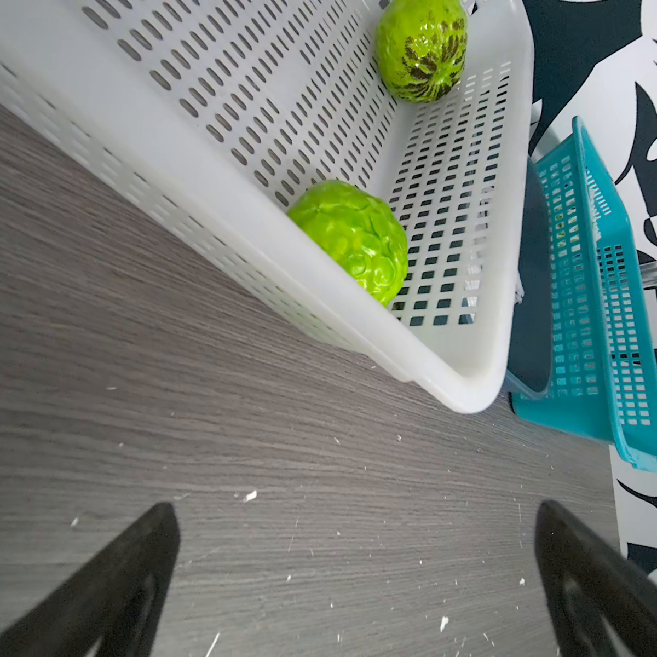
Query: which direction should the robot hand go, and how much, to face the bare green custard apple at 421,30 straight on
Measure in centimeters.
Result: Right by 5.5 cm, then up by 14.2 cm.
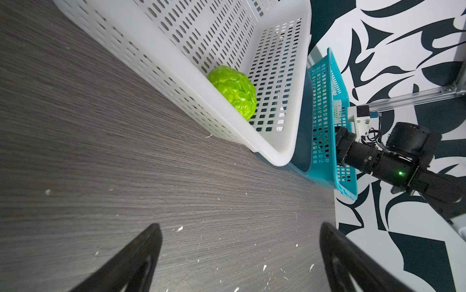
Query: which direction should the robot hand go, and how much, to face the green custard apple straight on
Measure in centimeters.
Result: Left by 0.3 cm, then up by 5.8 cm.
